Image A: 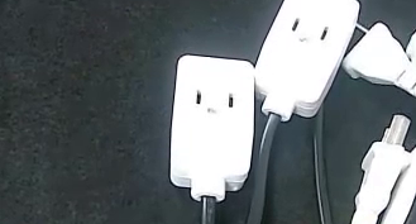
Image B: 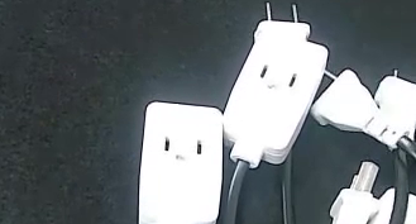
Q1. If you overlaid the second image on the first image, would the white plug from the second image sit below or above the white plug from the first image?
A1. Below.

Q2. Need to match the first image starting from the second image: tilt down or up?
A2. Down.

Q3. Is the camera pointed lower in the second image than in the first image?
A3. No.

